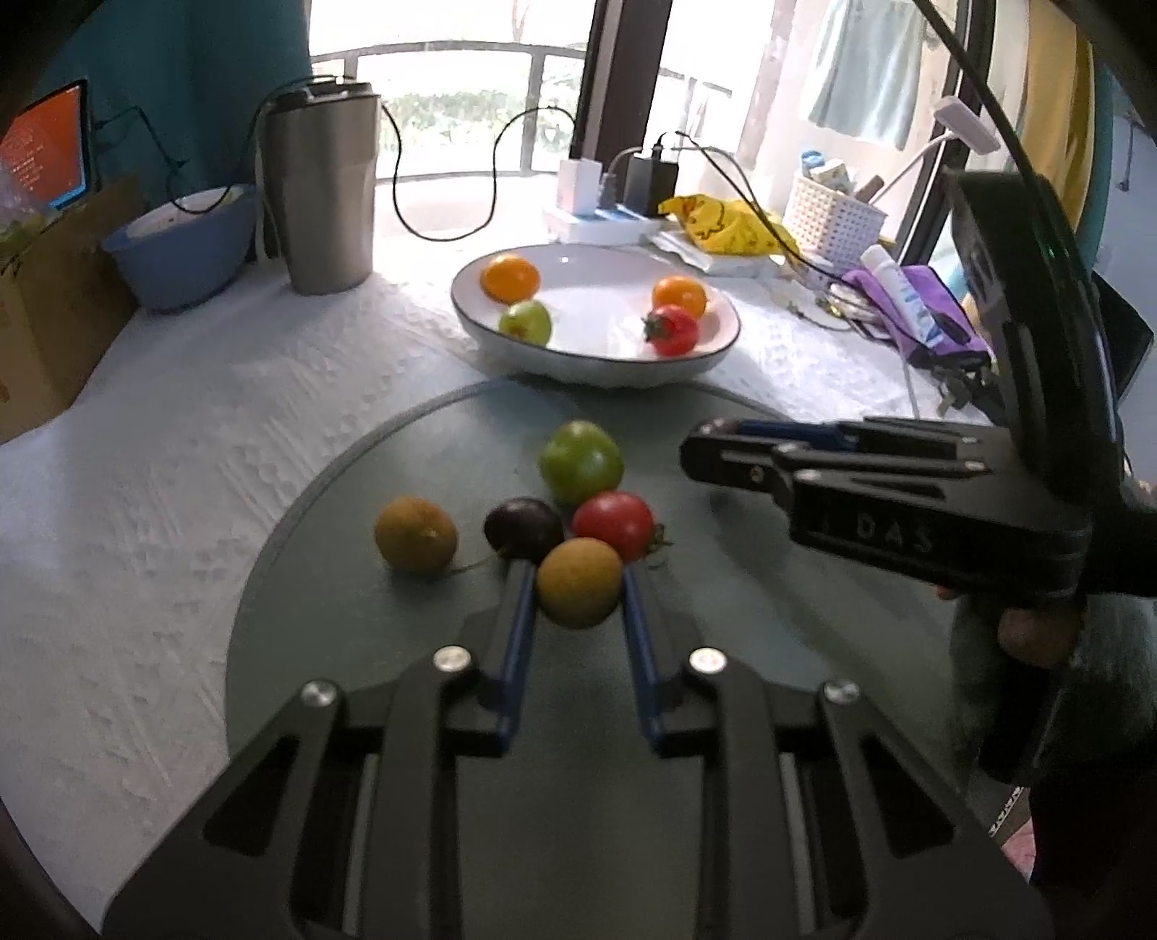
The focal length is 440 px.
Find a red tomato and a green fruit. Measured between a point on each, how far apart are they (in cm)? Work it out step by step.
Red tomato: pixel (620, 520), depth ≈ 14.2 cm
Green fruit: pixel (580, 461), depth ≈ 15.5 cm
Gap across the image ≈ 2.3 cm
Depth gap = 15.5 − 14.2 = 1.3 cm
Straight-line distance = √(gap across the image² + depth gap²) = √(2.3² + 1.3²) = 2.6 cm
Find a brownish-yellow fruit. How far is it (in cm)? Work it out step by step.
Position in the image: (580, 575)
Edges: (579, 538), (579, 628)
Apparent span = 628 − 538 = 90 px
True span ≈ 2.4 cm
Depth = focal length × true span / apparent span = 440 × 2.4 / 90 = 11.7 cm
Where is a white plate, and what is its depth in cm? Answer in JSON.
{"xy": [596, 291], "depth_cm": 30.3}
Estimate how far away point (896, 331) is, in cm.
33.4
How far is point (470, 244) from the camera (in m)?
0.365
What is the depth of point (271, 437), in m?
0.177
